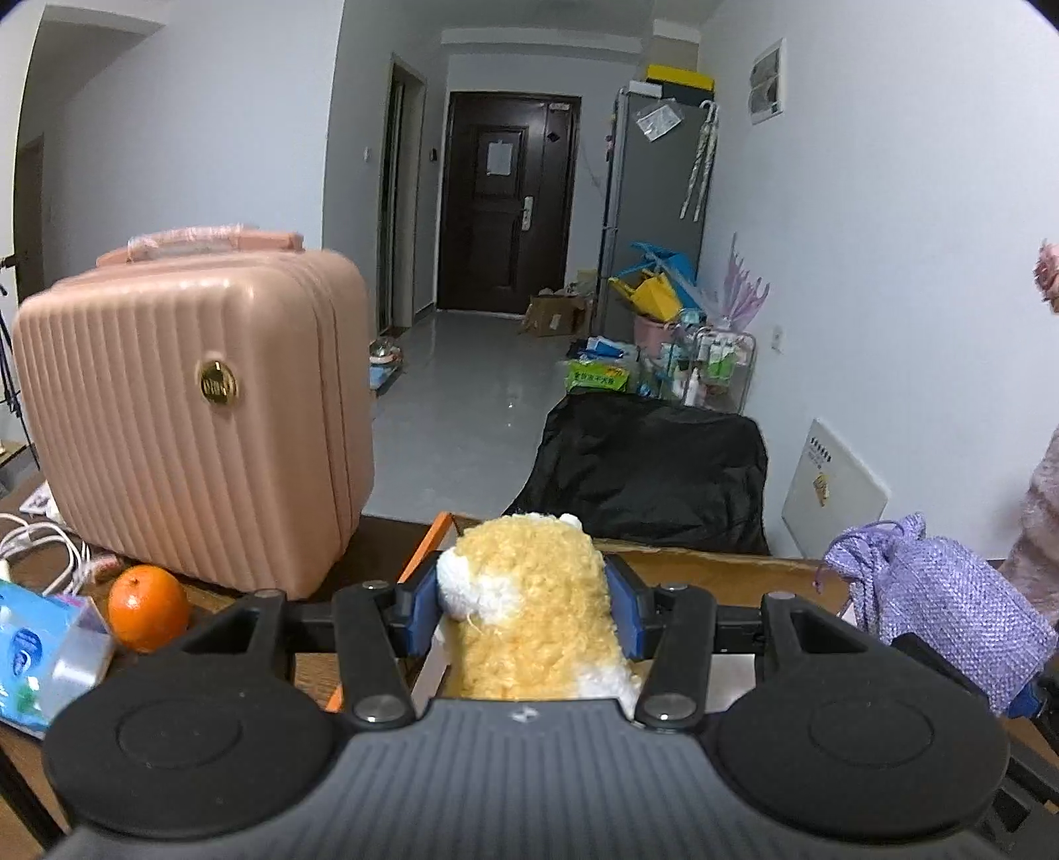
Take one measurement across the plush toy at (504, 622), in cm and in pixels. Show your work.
Real span ≈ 4.1 cm
Opposite edges: (448, 627), (610, 613)
Span in the image = √((610 − 448)² + (627 − 613)²) = 163 px
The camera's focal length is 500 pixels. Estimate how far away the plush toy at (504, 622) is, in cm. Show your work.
Depth = focal length × real span / span in the image = 500 × 4.1 / 163 = 12.6 cm
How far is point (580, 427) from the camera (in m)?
1.093
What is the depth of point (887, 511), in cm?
87.9
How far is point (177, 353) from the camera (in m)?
0.229
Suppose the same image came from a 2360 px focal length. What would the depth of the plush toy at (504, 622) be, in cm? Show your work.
Depth = focal length × real span / span in the image = 2360 × 4.1 / 163 = 59.4 cm
